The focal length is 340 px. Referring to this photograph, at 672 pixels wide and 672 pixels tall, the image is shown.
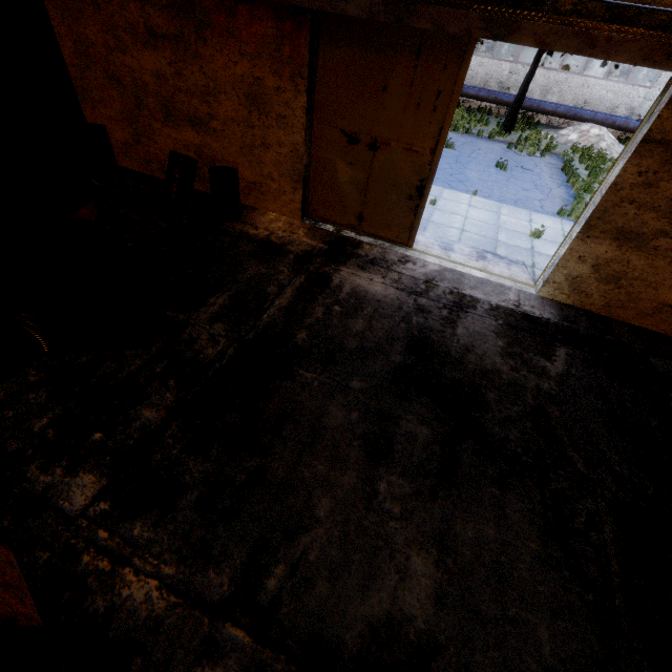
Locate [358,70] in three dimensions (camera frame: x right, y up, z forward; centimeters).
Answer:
(41, 483, 612)

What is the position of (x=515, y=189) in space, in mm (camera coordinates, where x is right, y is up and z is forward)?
(6843, 5599, 12844)

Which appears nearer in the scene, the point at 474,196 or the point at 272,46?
the point at 272,46

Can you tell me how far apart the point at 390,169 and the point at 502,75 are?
22.6 meters

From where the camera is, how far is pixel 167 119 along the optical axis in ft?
25.7

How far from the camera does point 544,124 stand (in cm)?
2253

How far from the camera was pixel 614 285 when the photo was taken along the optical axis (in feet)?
21.3

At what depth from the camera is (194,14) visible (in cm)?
626

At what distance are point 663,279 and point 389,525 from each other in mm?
6696

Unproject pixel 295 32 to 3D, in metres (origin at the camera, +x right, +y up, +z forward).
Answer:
(-0.70, 5.29, 5.85)

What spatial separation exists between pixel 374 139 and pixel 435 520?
6708 millimetres

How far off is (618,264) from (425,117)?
450cm

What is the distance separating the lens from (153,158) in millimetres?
8664

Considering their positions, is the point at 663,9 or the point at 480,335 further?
the point at 480,335

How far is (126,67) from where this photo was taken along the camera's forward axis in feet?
24.3

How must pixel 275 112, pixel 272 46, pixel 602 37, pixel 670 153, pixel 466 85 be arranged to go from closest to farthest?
pixel 602 37 → pixel 670 153 → pixel 272 46 → pixel 275 112 → pixel 466 85

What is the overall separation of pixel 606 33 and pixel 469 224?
7.48 metres

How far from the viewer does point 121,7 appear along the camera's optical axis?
21.9 ft

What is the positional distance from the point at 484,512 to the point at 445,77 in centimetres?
670

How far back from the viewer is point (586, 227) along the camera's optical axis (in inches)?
239

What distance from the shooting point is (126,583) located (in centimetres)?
305

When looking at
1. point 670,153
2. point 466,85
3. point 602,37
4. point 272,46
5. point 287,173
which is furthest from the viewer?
point 466,85

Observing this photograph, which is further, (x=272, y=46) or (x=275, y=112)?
(x=275, y=112)
